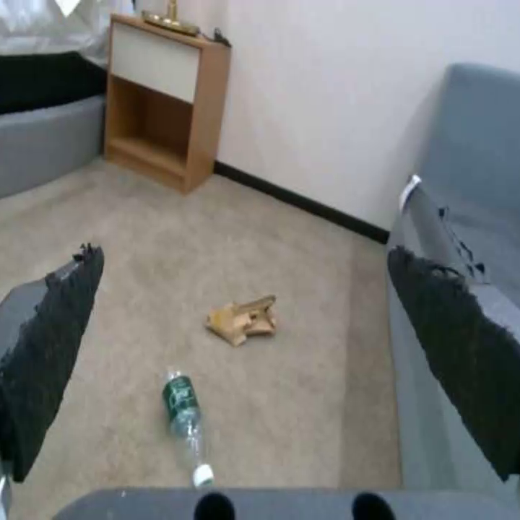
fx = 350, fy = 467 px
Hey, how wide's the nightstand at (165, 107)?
0.50 m

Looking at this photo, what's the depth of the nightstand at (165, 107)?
1.67 m

